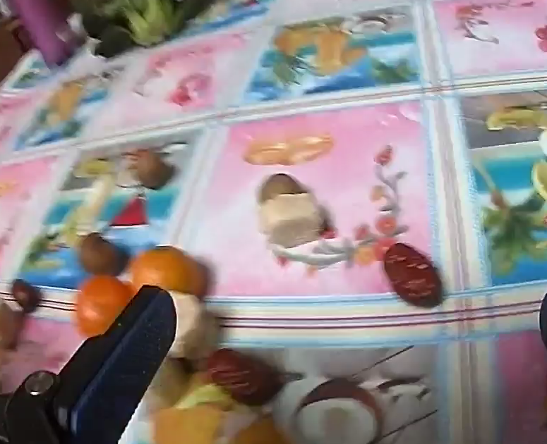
The spot at pixel (219, 95) lies at roughly 31.7 cm from the camera.
The spot at pixel (56, 139) and the spot at pixel (544, 232) are 39.8 cm apart.
The range from the camera to the spot at pixel (56, 139) is 37.4 cm.
As the crow flies, the spot at pixel (245, 403) to the spot at pixel (219, 95) is 22.9 cm.
The camera sees the spot at pixel (42, 235) at a depth of 28.2 cm.
From the lens, the spot at pixel (332, 285) is about 18.5 cm away.
Seen from the camera, the spot at pixel (505, 175) lies at a depth of 18.7 cm.
